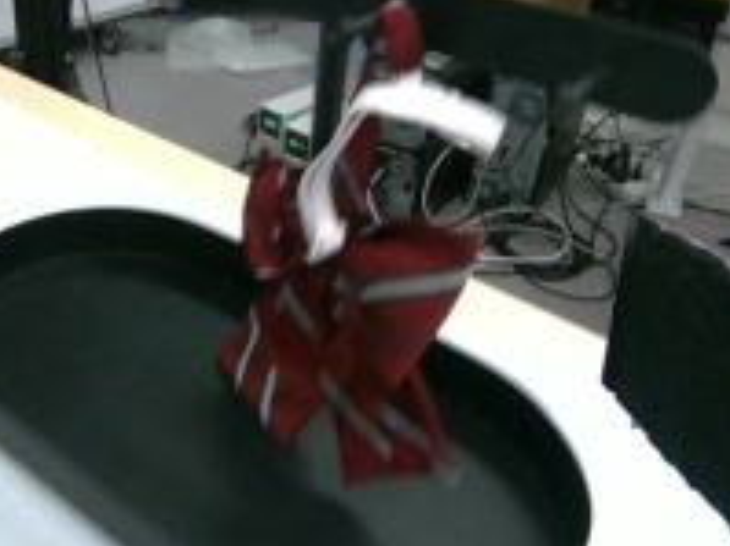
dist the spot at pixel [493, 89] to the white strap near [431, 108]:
5.0 ft.
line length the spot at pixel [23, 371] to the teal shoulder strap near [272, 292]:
Teal shoulder strap not found.
